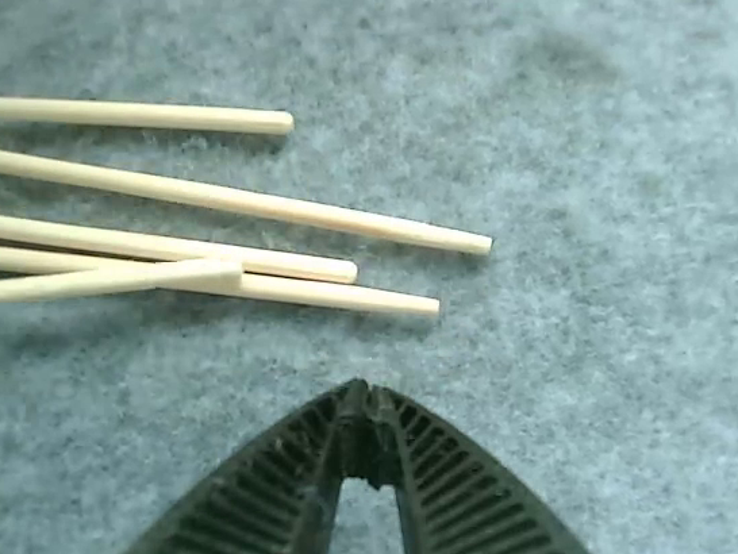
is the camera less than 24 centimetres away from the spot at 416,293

yes

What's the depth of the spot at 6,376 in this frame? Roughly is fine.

approx. 15 centimetres

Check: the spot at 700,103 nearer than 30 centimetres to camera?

yes

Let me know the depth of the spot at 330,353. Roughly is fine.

approx. 15 centimetres

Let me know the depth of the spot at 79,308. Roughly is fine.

approx. 15 centimetres

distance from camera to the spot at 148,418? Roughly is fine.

approx. 15 centimetres

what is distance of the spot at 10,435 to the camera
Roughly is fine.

approx. 15 centimetres

